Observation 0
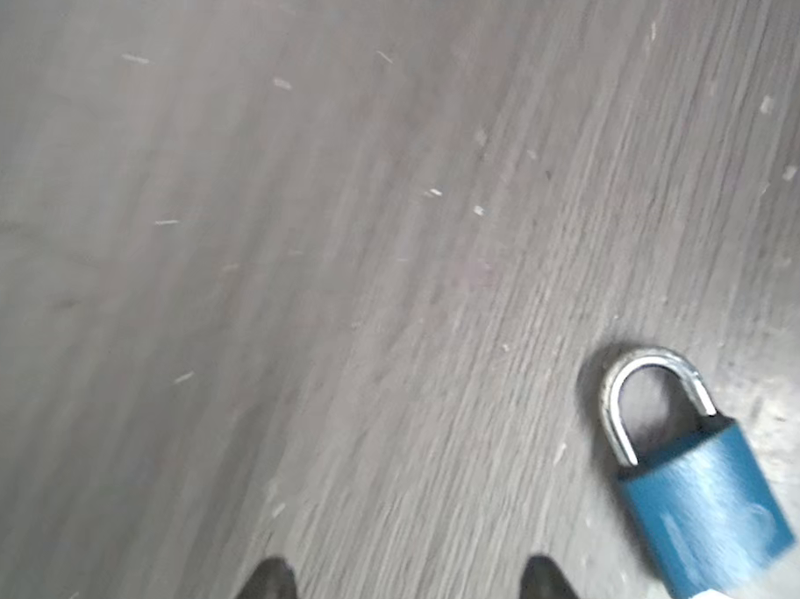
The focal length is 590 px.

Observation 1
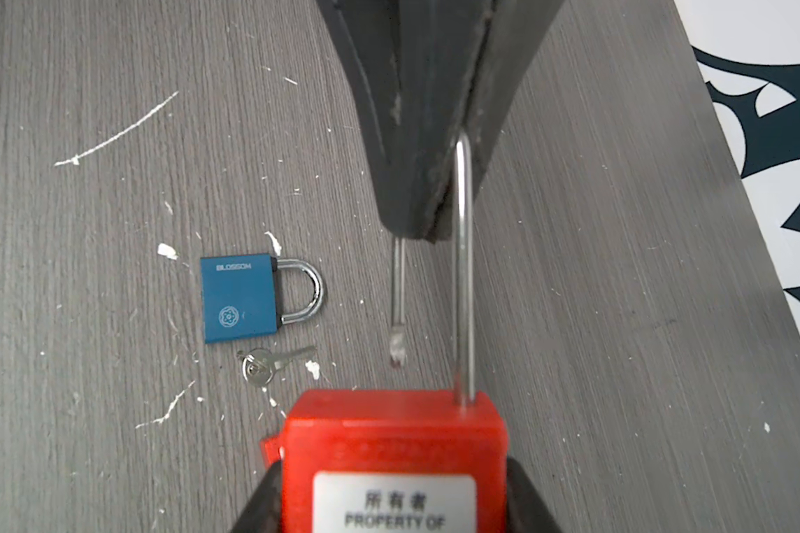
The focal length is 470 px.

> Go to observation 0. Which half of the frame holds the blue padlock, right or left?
right
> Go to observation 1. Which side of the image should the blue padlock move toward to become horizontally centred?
right
